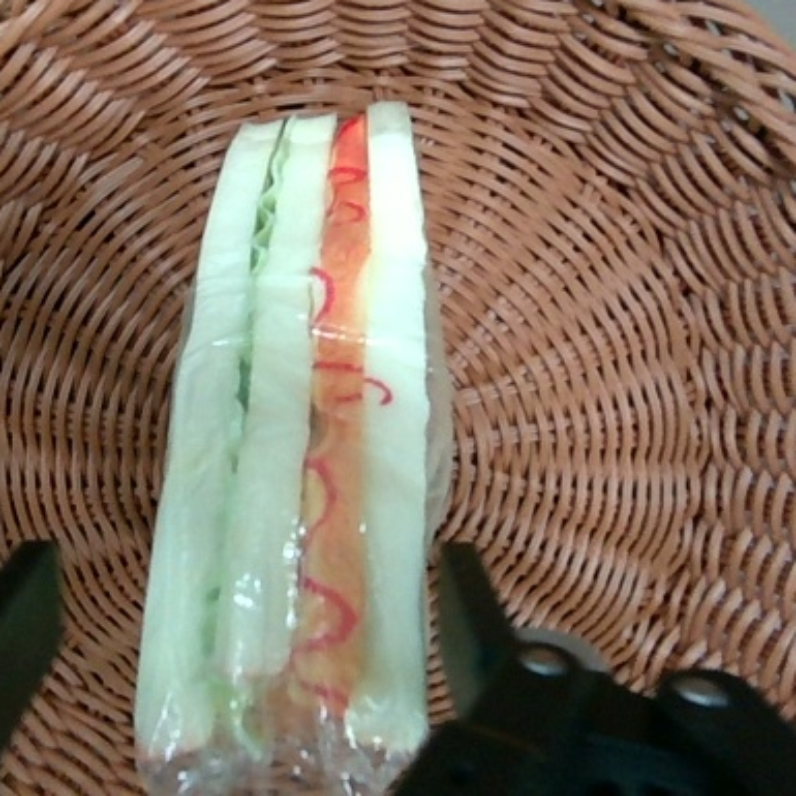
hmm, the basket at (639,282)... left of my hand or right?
Right
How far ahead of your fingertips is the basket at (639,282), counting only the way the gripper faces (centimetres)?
7.5 cm
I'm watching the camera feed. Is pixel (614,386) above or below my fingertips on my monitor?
Above
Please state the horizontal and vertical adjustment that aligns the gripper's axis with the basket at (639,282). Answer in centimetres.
10.6 cm to the right, 4.9 cm up
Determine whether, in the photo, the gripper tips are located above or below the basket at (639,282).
Below
